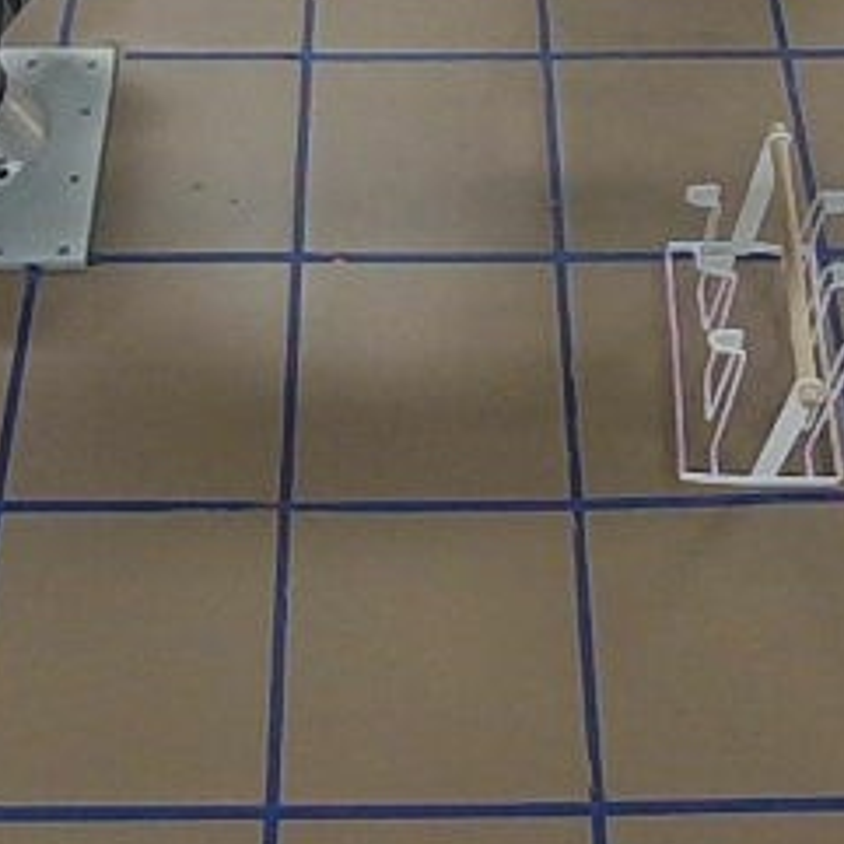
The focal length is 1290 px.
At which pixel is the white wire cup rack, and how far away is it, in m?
(761, 365), 1.118 m
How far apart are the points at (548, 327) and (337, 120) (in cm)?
30.2
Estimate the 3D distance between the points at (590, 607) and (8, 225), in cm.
62.2
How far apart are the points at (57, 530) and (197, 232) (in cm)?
30.2
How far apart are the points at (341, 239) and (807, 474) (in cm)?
45.8
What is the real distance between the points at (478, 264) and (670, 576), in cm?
33.0
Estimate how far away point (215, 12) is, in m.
1.335
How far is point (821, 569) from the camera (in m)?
1.032
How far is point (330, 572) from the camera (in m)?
1.034
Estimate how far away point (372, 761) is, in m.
0.963
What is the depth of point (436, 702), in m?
0.984
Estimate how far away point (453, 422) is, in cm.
110.0
